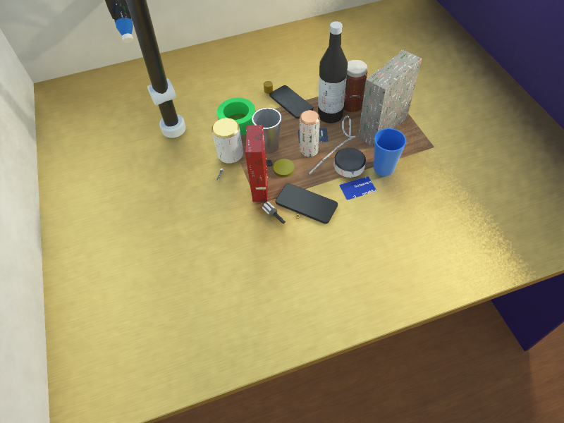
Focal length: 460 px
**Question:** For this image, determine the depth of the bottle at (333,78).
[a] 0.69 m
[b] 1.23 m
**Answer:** b

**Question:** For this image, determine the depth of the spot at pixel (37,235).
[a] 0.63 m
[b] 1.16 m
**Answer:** b

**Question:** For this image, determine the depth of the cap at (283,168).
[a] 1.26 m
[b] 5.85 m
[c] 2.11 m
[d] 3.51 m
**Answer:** a

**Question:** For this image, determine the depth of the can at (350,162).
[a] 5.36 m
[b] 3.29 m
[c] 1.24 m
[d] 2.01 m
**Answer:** c

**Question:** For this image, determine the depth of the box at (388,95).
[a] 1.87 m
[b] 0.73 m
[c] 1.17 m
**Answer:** c

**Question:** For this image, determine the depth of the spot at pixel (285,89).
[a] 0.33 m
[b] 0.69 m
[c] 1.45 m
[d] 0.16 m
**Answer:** c

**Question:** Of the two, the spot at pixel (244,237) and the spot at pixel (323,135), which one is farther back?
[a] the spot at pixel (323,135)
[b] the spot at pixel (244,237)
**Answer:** a

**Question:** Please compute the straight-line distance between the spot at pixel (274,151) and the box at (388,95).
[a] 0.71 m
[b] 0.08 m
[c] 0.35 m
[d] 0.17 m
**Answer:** c

